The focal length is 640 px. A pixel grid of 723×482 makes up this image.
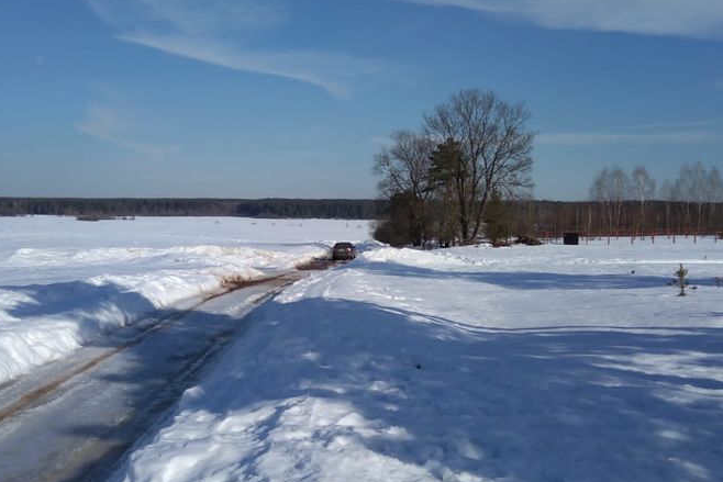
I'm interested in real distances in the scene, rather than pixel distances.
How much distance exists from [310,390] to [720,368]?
479 cm

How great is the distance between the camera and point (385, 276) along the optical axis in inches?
927

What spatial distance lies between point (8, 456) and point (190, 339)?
6.79 m

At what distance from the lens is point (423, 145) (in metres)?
56.8

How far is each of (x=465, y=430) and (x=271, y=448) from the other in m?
1.94

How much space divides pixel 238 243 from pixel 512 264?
36.0 meters

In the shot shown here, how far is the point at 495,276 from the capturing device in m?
23.8

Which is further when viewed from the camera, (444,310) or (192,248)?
(192,248)

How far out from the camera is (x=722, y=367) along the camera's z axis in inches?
305

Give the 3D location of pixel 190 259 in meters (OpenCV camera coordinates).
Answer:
(-9.30, 1.02, 34.42)

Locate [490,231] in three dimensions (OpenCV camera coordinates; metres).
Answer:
(10.52, -0.78, 54.08)

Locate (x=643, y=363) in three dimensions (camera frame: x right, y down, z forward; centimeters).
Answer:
(348, 153, 826)

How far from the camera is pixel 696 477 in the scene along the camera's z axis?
16.8 feet

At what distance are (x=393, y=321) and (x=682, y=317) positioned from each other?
200 inches

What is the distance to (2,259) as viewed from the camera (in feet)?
112

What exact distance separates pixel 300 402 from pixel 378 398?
0.96 m

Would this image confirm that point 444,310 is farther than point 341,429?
Yes

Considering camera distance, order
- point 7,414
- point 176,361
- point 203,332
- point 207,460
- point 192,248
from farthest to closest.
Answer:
1. point 192,248
2. point 203,332
3. point 176,361
4. point 7,414
5. point 207,460

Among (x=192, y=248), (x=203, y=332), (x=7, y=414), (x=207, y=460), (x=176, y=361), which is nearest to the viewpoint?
(x=207, y=460)

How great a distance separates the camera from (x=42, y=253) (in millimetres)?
36680

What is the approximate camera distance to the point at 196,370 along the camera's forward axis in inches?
410

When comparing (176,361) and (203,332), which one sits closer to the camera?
(176,361)

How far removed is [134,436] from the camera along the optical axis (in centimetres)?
709
